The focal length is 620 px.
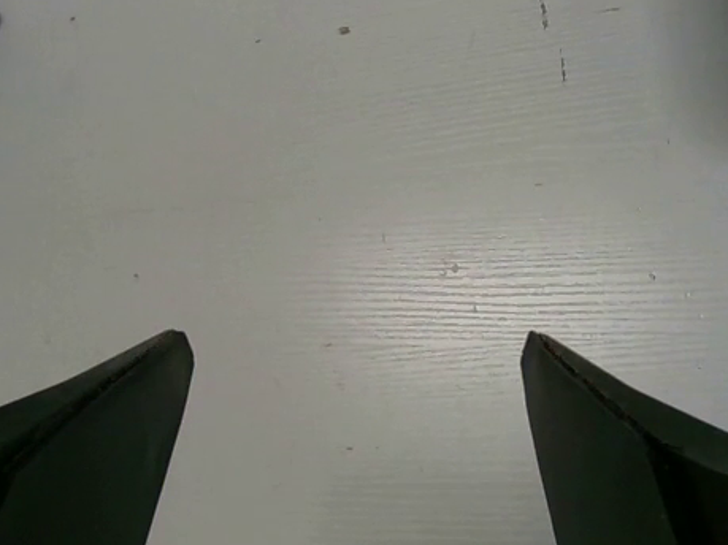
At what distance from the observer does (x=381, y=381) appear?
0.998 feet

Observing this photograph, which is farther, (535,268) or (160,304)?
(160,304)

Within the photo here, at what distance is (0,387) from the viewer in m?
0.380

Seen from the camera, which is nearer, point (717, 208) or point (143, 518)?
point (143, 518)

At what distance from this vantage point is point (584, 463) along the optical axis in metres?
0.105

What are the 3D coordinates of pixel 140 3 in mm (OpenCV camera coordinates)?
(-148, -178, 416)

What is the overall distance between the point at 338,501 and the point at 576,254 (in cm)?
16.3

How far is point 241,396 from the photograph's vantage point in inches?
12.87

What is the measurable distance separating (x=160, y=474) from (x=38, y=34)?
1.362ft

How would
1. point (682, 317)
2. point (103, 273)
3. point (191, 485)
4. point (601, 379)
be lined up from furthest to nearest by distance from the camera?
1. point (103, 273)
2. point (191, 485)
3. point (682, 317)
4. point (601, 379)

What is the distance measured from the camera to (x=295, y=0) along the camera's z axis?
1.229 feet

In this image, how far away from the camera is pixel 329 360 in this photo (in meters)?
0.316

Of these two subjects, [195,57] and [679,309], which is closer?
[679,309]

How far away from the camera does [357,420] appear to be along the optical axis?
30.3 cm

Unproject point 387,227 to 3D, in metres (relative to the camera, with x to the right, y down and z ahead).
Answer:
(0.012, -0.023, 0.322)

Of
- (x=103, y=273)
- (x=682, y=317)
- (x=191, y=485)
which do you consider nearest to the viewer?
(x=682, y=317)

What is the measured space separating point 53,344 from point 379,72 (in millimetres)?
250

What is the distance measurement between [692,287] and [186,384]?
222mm

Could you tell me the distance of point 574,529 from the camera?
11.0 cm

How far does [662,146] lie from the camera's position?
286mm

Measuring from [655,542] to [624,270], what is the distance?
220 mm

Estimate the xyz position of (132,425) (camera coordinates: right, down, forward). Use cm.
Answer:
(-4.4, 2.9, 11.8)

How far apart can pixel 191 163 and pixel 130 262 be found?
0.223 feet
